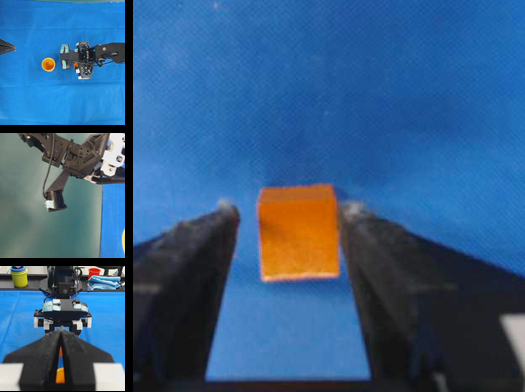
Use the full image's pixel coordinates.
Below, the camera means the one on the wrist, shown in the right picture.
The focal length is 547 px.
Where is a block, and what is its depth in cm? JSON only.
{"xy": [298, 232], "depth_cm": 17.2}
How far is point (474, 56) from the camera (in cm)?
18.5
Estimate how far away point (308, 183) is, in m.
0.19
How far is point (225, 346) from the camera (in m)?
0.20
